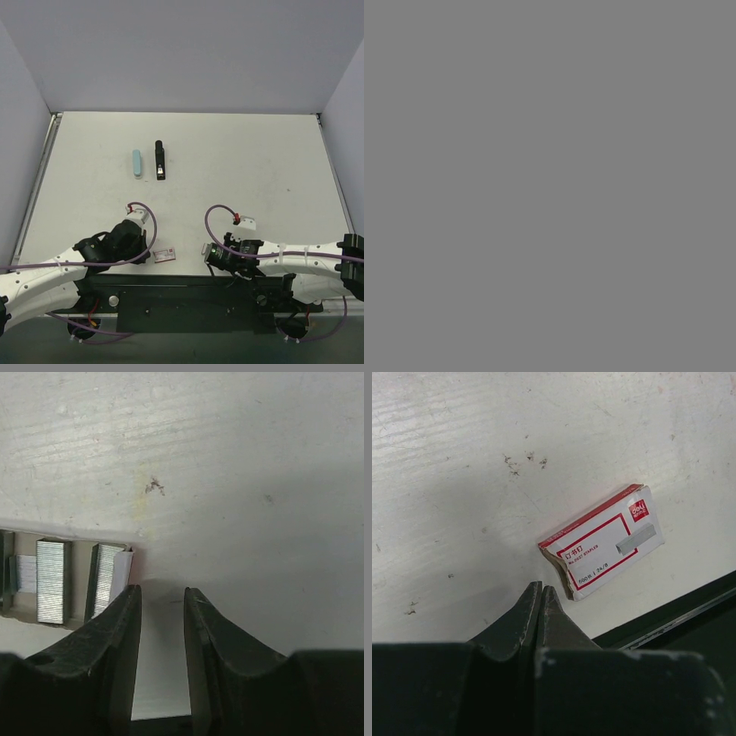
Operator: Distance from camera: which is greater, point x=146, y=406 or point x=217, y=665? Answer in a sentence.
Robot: Point x=146, y=406 is more distant.
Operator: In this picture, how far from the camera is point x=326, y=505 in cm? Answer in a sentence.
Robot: It's 14.4 centimeters away.
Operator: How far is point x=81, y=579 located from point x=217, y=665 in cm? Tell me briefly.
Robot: 9.9 centimeters or so.
